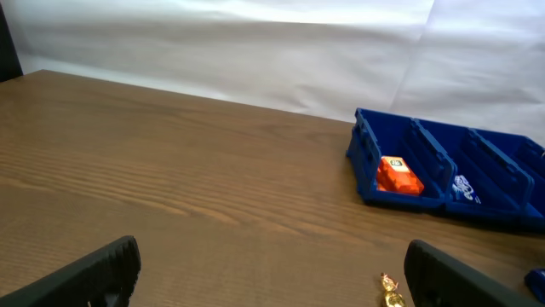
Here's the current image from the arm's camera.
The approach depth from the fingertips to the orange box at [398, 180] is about 0.255 meters.
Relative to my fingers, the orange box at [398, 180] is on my right.
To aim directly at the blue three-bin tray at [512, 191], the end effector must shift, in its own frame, down.
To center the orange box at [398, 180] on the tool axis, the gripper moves 0.160 meters right and 0.122 meters down.
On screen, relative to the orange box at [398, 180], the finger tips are lower.
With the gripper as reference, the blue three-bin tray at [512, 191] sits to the right.
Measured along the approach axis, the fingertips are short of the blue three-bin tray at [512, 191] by 0.254 meters.
